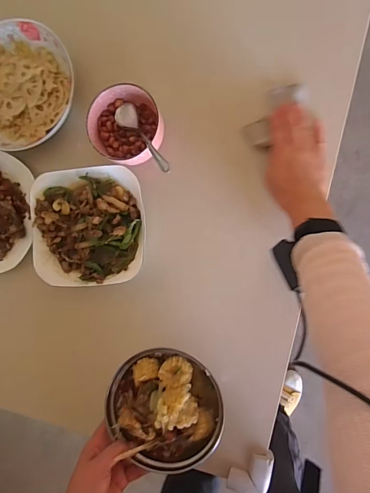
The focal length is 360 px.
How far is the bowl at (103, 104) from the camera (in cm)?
51.1
